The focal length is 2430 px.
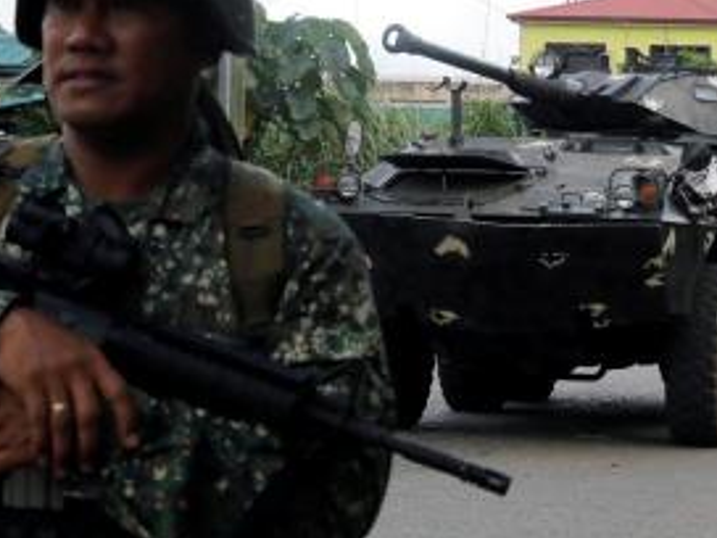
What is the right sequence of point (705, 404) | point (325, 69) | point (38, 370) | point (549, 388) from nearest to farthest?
1. point (38, 370)
2. point (705, 404)
3. point (549, 388)
4. point (325, 69)

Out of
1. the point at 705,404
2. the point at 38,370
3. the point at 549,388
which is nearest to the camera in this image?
the point at 38,370

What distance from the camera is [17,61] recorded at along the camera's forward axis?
24582 millimetres

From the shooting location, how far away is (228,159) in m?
2.85

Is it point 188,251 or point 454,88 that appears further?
point 454,88

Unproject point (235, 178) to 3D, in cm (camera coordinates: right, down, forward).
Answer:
(-14, -10, 282)

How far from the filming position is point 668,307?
12790mm

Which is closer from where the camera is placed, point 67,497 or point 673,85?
point 67,497

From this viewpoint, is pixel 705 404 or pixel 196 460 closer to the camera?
pixel 196 460

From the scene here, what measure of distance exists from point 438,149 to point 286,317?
1107 cm

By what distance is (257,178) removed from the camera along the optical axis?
2832 millimetres

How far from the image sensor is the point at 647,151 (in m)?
14.2

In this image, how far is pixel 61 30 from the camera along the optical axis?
280cm

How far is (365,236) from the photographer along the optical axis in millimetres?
12911

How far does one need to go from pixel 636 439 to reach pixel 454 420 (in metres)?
1.51

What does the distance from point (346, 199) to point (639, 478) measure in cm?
253

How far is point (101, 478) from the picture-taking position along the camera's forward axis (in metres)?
2.59

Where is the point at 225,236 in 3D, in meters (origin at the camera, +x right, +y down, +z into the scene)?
(-0.15, -0.04, 2.76)

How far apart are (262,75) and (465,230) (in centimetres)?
957

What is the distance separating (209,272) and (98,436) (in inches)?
10.7

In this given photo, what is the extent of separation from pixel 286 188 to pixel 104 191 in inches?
8.2

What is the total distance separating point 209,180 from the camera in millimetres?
2803

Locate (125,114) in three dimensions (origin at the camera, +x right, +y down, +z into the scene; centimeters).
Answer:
(-26, -17, 276)
